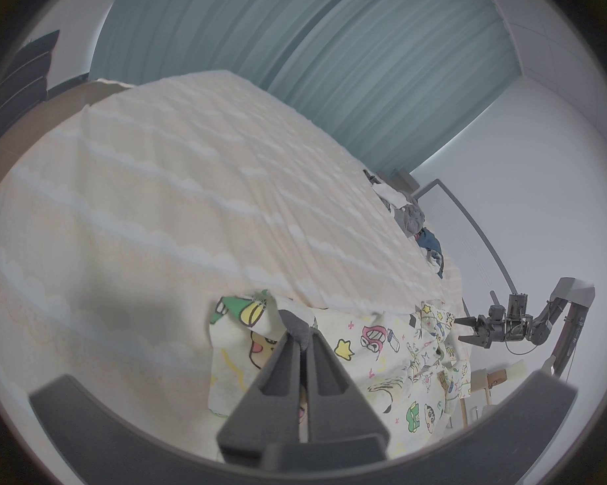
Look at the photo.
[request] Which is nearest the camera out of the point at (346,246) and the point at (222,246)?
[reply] point at (222,246)
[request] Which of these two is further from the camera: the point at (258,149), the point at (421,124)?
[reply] point at (421,124)
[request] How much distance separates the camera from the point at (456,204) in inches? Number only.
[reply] 49.1
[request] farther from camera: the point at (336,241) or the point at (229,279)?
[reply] point at (336,241)
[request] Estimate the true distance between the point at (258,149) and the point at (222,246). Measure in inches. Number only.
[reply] 9.1
